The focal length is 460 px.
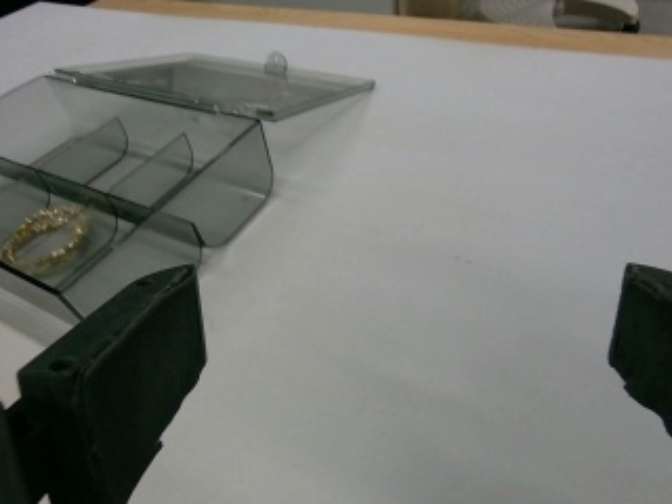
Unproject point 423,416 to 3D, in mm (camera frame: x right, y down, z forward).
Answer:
(31, 59, 162)

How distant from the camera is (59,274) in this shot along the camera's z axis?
0.236 meters

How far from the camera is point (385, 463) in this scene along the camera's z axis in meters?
0.153

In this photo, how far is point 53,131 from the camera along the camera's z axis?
0.324 m

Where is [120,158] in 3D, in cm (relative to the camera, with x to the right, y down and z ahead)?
(-13.9, -6.1, 30.5)

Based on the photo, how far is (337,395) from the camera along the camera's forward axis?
0.565 ft

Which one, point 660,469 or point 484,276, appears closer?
point 660,469

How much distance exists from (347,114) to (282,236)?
121mm

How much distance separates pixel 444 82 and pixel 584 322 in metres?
0.216

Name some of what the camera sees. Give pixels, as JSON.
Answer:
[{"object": "box", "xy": [101, 179]}]

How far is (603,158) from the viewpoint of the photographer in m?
0.247

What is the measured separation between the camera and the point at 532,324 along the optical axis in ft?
0.594

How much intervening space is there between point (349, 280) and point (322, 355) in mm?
41

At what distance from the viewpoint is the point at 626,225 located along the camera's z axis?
8.30 inches

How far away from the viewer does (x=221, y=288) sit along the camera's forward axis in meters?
0.218

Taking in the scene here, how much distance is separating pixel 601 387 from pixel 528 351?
0.028m

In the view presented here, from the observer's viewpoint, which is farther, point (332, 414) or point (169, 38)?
point (169, 38)

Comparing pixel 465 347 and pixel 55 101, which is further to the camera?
pixel 55 101
